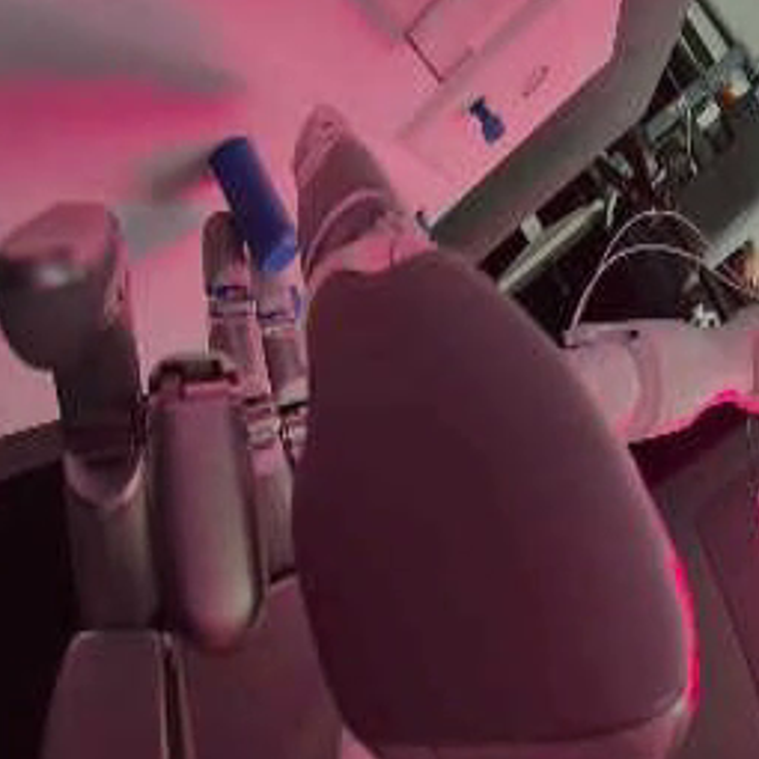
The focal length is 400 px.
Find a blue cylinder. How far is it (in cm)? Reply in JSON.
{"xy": [263, 224], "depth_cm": 12.1}
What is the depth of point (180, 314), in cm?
19.8
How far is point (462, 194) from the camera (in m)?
0.356
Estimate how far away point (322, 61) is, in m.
0.132
